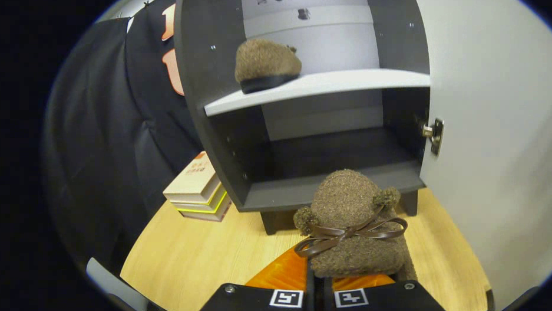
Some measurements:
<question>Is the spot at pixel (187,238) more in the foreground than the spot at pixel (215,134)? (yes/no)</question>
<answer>no</answer>
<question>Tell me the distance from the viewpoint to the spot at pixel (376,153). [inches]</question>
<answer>14.5 inches</answer>
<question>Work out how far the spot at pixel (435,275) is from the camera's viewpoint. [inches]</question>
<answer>6.9 inches</answer>
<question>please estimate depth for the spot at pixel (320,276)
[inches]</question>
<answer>3.3 inches</answer>
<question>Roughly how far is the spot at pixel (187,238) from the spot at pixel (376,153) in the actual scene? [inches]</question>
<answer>21.1 inches</answer>
